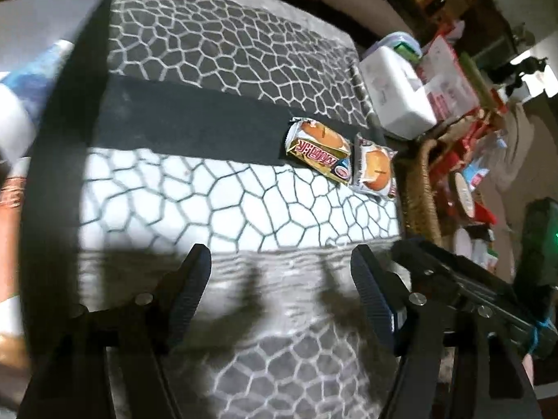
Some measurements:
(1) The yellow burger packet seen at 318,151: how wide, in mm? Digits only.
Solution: 54
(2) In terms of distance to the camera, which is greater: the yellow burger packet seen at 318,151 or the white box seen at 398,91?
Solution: white box
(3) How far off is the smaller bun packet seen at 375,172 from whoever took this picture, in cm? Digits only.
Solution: 33.8
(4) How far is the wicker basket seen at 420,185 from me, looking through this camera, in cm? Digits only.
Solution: 34.7
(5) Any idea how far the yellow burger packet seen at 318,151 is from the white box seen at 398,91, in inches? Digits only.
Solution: 8.9
